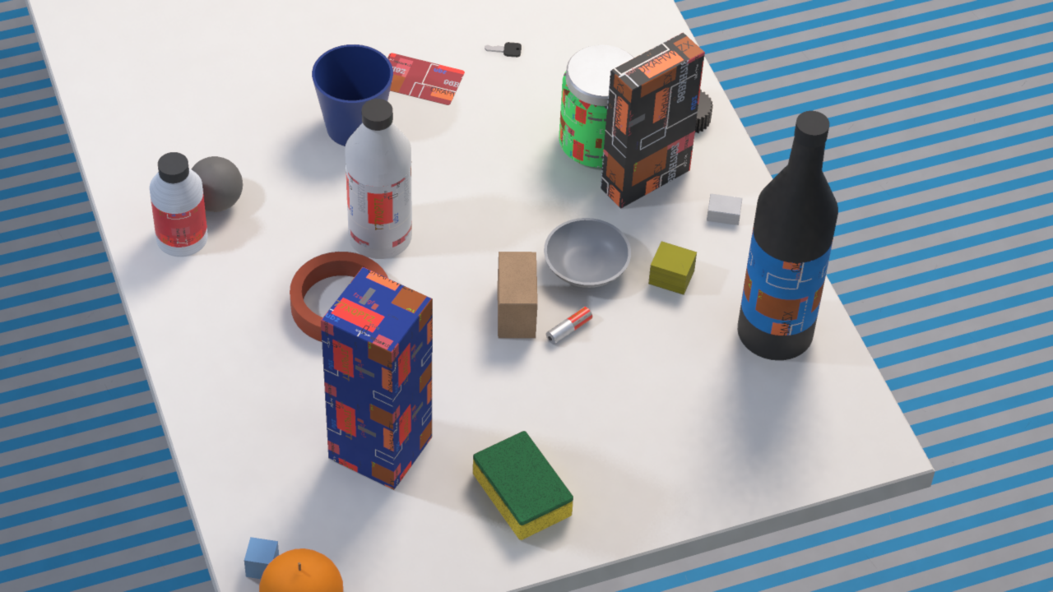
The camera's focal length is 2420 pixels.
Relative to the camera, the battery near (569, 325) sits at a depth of 2.38 metres.
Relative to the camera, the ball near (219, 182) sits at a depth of 2.43 metres.
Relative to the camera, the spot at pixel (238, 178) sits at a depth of 2.45 metres.
